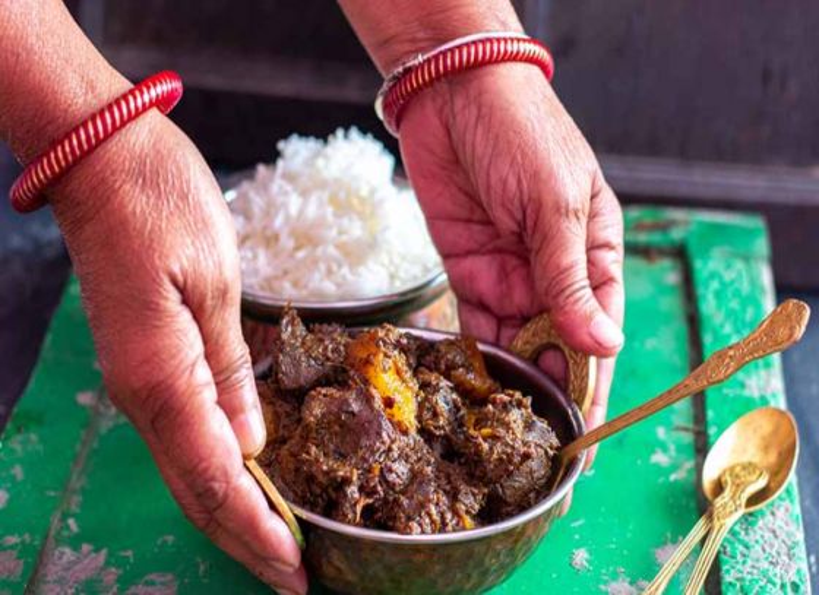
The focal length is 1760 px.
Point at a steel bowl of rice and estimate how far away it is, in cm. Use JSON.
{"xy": [334, 239], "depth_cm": 84.1}
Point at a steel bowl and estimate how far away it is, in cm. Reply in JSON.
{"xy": [340, 309], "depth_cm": 78.8}
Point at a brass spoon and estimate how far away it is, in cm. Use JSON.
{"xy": [705, 373], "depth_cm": 68.0}
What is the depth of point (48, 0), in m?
0.63
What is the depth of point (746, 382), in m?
0.84
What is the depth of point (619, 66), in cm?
98.0
